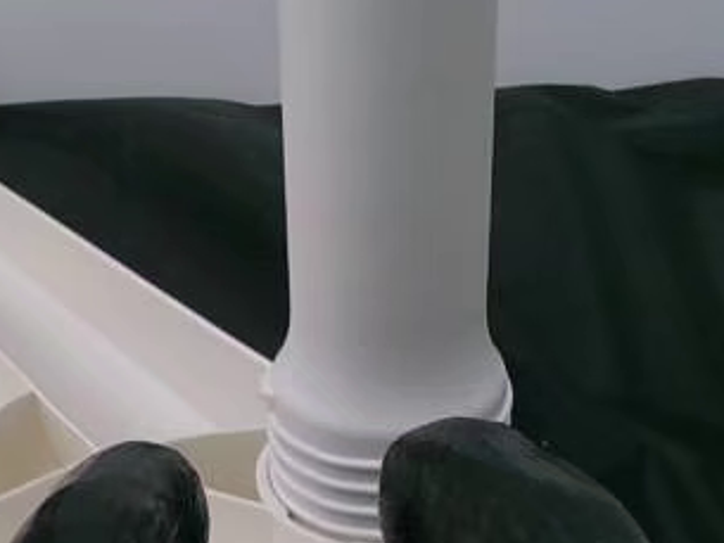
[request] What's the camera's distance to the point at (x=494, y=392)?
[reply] Close to 17.4 cm.
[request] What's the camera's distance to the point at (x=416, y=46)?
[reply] Close to 13.8 cm.
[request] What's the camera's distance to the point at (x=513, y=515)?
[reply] Close to 7.6 cm.
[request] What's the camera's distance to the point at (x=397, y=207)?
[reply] Close to 14.5 cm.
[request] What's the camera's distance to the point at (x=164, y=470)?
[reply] Close to 8.4 cm.
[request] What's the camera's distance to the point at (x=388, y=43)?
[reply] Close to 13.7 cm.
